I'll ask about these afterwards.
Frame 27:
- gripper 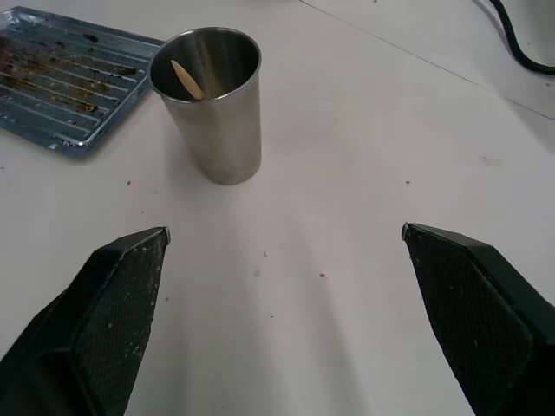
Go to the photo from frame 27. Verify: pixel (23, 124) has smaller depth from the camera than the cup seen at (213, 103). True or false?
False
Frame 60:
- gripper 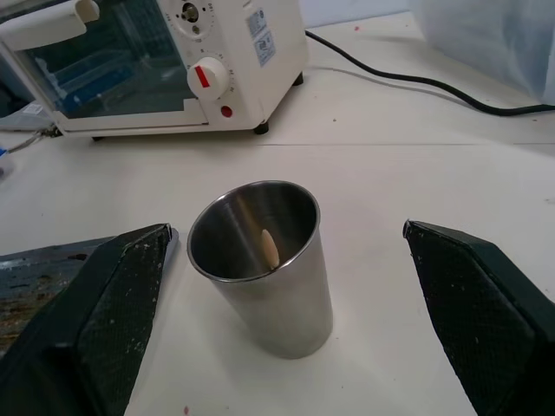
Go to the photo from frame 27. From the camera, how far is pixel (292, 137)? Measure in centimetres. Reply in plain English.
Around 28.1cm.
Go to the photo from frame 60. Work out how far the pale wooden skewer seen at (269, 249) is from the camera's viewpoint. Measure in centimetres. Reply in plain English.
It's roughly 19.8cm from the lens.
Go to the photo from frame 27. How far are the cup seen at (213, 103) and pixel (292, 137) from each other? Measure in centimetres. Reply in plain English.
~10.2cm
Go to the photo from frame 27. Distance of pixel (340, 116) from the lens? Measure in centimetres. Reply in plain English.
Approximately 28.8cm.
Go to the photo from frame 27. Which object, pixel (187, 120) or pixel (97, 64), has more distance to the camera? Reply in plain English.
Pixel (97, 64) is farther.
